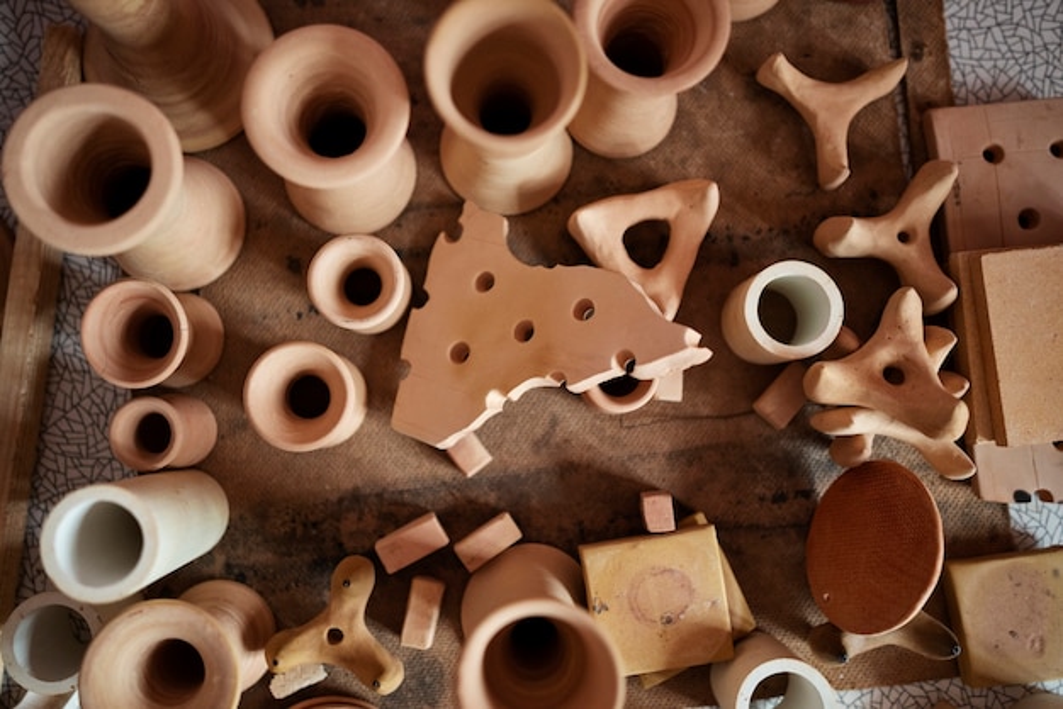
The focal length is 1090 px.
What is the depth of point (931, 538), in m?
0.490
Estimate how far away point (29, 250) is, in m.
0.533
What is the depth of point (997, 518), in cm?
55.5
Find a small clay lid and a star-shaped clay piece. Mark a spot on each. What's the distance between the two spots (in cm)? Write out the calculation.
Small clay lid: at (875, 548), depth ≈ 50.7 cm
Star-shaped clay piece: at (900, 236), depth ≈ 54.3 cm
Difference across the image ≈ 15.1 cm
Depth difference = 54.3 - 50.7 = 3.6 cm
Total distance = √(difference across the image² + depth difference²) = √(15.1² + 3.6²) = 15.5 cm
